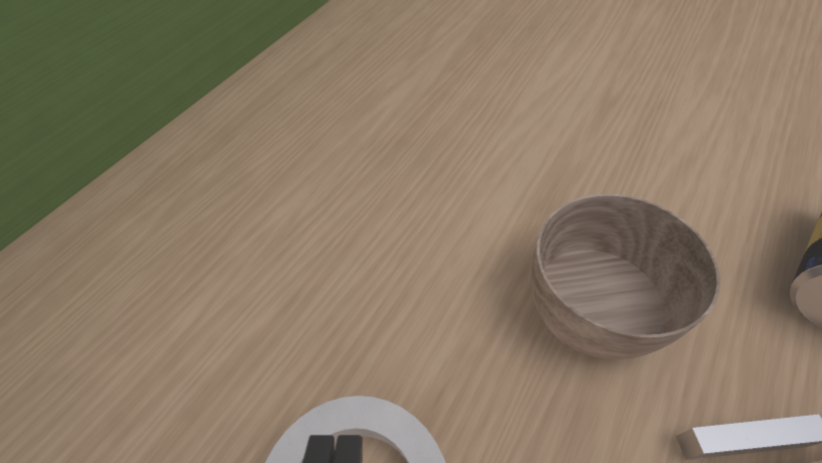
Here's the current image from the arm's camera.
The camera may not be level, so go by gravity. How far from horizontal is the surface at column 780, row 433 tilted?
0 deg.
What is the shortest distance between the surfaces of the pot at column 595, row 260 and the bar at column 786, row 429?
46 millimetres.
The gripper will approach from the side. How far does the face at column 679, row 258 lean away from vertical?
5 deg.
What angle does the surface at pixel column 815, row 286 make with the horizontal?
90 deg.
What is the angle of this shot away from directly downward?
37 deg.
